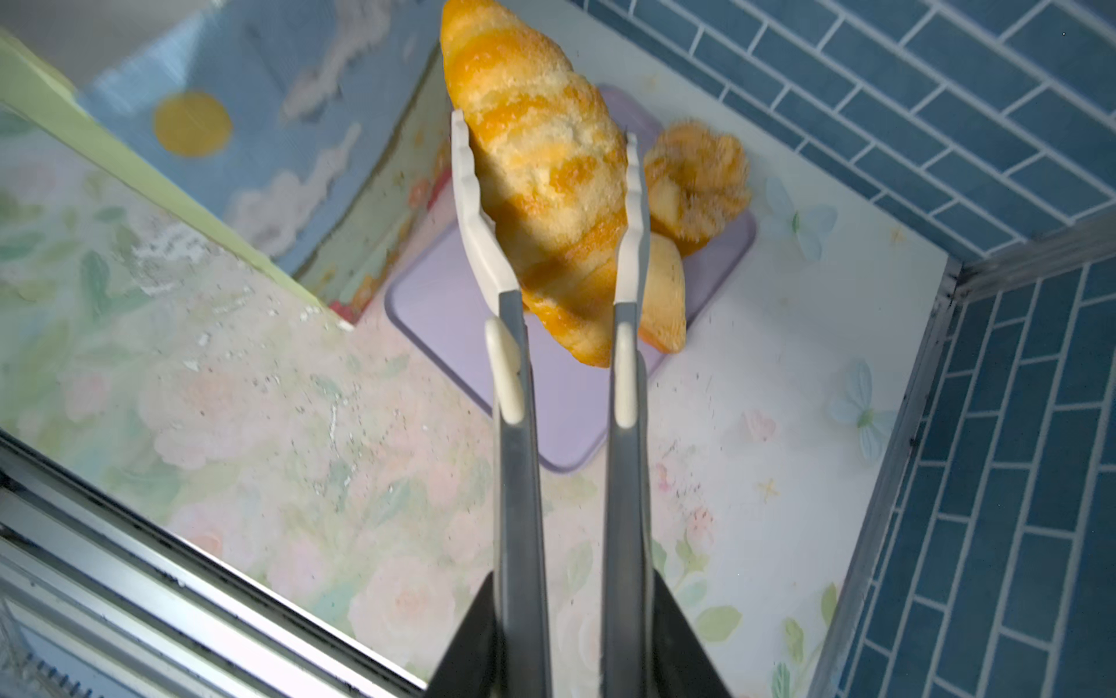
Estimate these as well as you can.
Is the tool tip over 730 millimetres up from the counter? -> No
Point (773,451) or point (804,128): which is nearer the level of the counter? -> Point (773,451) is lower.
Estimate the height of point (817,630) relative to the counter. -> It's 0 millimetres up.
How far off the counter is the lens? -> The camera is at 423 millimetres.
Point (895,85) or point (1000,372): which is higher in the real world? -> It's point (895,85).
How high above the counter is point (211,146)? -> Its height is 231 millimetres.
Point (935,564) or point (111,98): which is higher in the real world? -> Point (111,98) is higher.
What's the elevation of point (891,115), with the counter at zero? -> Its height is 89 millimetres.
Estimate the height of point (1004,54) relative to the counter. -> Its height is 177 millimetres.
